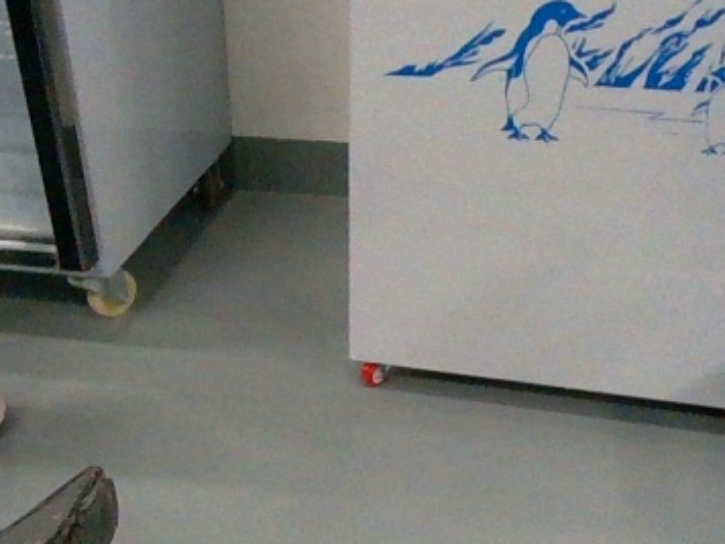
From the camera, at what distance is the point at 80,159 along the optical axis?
1012mm

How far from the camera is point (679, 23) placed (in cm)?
73.4

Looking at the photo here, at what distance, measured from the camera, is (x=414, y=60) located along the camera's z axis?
81.3 centimetres

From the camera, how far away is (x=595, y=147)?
802 millimetres

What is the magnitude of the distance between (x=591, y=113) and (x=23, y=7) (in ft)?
1.998

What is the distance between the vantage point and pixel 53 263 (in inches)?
40.22

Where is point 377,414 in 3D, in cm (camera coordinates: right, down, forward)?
(1.8, 16.8, 94.8)

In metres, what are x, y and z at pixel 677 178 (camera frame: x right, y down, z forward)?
(0.304, -0.090, 0.794)

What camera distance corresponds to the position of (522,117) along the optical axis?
2.656 ft

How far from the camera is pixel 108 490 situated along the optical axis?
97 millimetres

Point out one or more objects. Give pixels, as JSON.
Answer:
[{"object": "cabinet", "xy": [119, 17]}]

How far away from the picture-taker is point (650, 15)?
0.737 meters
